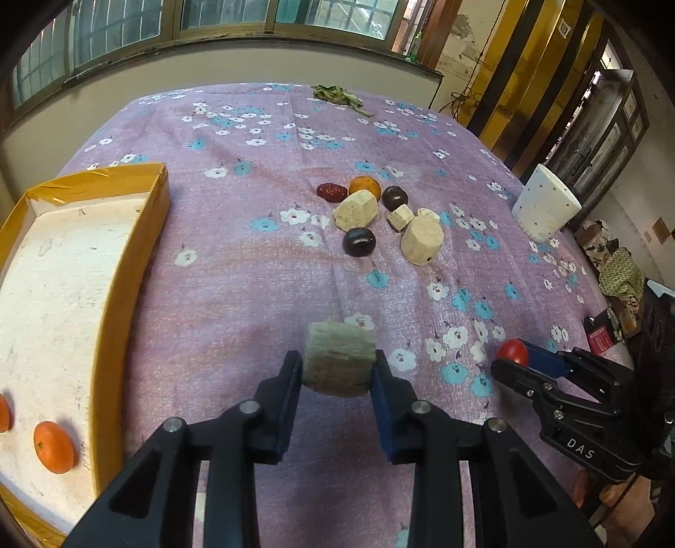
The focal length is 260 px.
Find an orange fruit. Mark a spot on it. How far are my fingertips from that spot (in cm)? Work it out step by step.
Where the fingertips would meet: pixel (332, 357), depth ≈ 13.1 cm
Orange fruit: pixel (359, 183), depth ≈ 23.2 cm
Ahead = object depth − fingertip depth = 23.2 − 13.1 = 10.1 cm
Right of the fingertips ≈ 2.5 cm
Down from the fingertips ≈ -13.6 cm
Distance = √(ahead² + right² + down²) = √(10.1² + 2.5² + (-13.6)²) = 17.1 cm
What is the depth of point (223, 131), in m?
0.297
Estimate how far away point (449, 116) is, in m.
1.158
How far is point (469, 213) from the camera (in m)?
0.300
